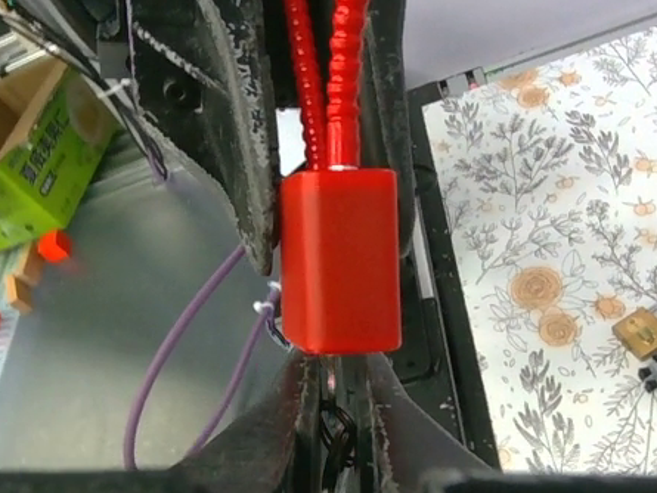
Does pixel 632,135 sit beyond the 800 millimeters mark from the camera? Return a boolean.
False
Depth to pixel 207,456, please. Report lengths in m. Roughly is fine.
0.08 meters
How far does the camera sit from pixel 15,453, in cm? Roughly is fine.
59 centimeters
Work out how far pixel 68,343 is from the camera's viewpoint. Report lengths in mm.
657 millimeters
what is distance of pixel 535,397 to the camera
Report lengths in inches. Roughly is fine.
17 inches
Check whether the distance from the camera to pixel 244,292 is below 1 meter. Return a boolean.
True
